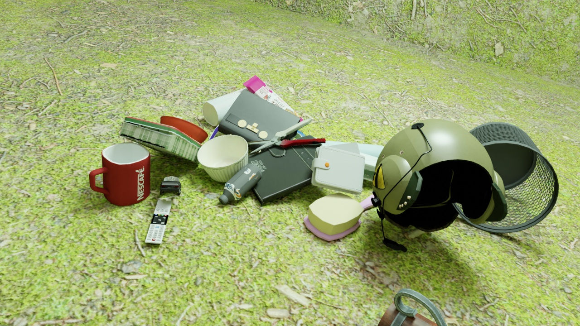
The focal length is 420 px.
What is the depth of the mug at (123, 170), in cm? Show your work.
Edges: (119, 143), (119, 205)
Real span parallel to the image plane ≈ 12.2 cm
Span in the image = 205 - 143 = 62 px
Depth = focal length * real span / span in the image = 420 * 12.2 / 62 = 82.6 cm
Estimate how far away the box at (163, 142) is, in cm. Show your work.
Edges: (124, 119), (201, 145)
Real span parallel to the image plane ≈ 17.7 cm
Span in the image = sqrt((201 - 124)^2 + (145 - 119)^2) = 81 px
Depth = focal length * real span / span in the image = 420 * 17.7 / 81 = 91.8 cm
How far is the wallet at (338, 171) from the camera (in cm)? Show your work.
Edges: (311, 168), (364, 168)
Real span parallel to the image plane ≈ 11.7 cm
Span in the image = 364 - 311 = 53 px
Depth = focal length * real span / span in the image = 420 * 11.7 / 53 = 92.7 cm
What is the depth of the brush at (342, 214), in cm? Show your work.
Edges: (304, 224), (373, 206)
Real span parallel to the image plane ≈ 15.5 cm
Span in the image = sqrt((373 - 304)^2 + (224 - 206)^2) = 71 px
Depth = focal length * real span / span in the image = 420 * 15.5 / 71 = 91.7 cm
